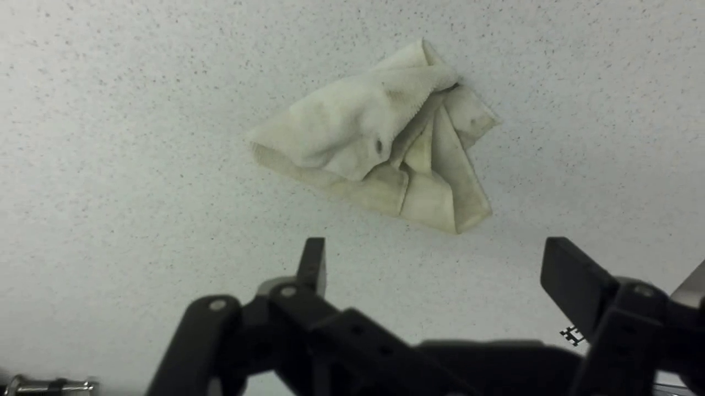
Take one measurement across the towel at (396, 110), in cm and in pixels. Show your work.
Real span ≈ 14.6 cm
Opposite edges: (357, 205), (425, 41)
Span in pixels = √((425 − 357)² + (205 − 41)²) = 178 px
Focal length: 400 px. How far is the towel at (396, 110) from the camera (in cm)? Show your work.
Depth = focal length × real span / span in pixels = 400 × 14.6 / 178 = 32.8 cm
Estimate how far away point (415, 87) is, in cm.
30.5
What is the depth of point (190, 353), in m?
0.091
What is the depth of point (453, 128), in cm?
33.3
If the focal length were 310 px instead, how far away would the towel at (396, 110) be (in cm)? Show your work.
Depth = focal length × real span / span in pixels = 310 × 14.6 / 178 = 25.4 cm
